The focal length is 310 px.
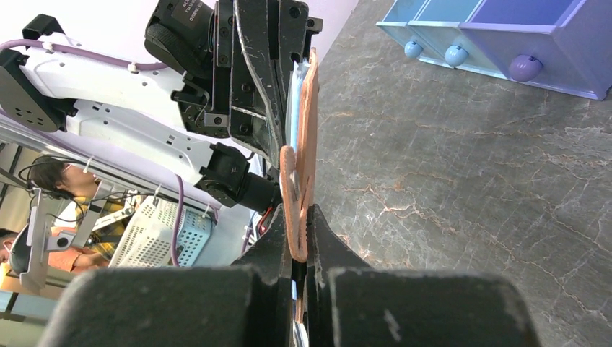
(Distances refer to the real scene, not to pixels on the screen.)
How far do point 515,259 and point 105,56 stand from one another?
1.440 feet

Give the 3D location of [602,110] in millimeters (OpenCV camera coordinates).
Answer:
(192, -41, 200)

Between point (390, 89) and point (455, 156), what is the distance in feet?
0.57

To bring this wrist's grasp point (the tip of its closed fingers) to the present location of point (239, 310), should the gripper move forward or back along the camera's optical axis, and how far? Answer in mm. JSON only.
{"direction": "back", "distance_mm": 117}

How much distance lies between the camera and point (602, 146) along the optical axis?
191mm

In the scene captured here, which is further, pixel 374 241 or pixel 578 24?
pixel 374 241

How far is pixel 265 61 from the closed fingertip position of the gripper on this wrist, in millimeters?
105

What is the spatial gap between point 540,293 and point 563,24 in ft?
0.51

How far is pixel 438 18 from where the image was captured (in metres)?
0.29

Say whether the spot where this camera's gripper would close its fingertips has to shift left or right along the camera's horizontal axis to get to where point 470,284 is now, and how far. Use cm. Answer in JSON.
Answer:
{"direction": "right", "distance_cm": 1.9}

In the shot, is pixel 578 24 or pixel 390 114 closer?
pixel 578 24

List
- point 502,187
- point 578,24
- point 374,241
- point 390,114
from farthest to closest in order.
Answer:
point 390,114 → point 374,241 → point 502,187 → point 578,24

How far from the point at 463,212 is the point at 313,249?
0.20 meters

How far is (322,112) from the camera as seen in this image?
1.935 feet

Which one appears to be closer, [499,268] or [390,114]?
[499,268]

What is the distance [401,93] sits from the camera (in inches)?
15.57

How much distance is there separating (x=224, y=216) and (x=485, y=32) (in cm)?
74.5

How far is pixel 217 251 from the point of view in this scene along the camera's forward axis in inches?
29.74

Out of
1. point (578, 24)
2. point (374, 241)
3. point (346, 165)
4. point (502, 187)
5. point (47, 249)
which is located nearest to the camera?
point (578, 24)

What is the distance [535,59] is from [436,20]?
0.12 meters

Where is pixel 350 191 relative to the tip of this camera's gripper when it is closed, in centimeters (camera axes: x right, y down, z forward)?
(6.0, 0.5, 25.0)

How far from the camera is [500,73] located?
0.867 feet

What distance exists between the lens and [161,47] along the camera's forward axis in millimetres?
280

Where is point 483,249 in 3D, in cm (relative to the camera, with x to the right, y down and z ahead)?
(13.1, 5.4, 22.6)

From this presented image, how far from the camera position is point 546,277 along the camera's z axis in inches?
7.36

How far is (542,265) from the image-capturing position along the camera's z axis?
19.1cm

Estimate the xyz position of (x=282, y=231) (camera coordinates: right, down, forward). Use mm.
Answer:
(-8, 20, 107)
